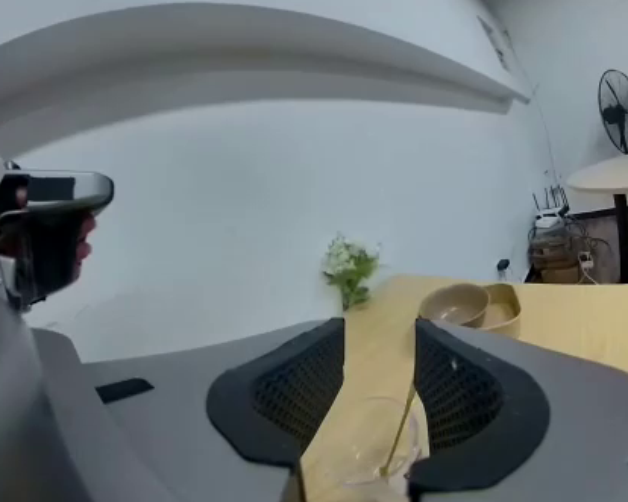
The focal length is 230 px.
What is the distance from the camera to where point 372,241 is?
0.650 m

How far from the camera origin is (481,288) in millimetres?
323

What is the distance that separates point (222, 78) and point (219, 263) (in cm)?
42.5

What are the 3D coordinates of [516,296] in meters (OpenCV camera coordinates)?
(0.303, 0.086, 0.270)

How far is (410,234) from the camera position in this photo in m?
0.720

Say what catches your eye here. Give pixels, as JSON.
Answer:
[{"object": "clear cup", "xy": [376, 473]}, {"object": "spoon", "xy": [402, 423]}]

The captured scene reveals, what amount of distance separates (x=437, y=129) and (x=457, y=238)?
1.629ft

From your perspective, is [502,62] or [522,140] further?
[522,140]

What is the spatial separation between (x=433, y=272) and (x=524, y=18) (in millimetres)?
2979

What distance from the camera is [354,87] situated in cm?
61.2

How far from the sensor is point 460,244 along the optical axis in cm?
85.8

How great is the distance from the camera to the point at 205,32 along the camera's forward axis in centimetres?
36.0

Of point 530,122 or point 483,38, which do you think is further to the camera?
point 530,122

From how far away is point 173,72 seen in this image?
0.404 metres

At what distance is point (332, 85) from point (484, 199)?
98.1 centimetres

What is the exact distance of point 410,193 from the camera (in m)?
0.717

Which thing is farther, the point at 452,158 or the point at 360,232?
the point at 452,158

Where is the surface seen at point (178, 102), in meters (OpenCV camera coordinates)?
(-0.313, -0.302, 0.418)
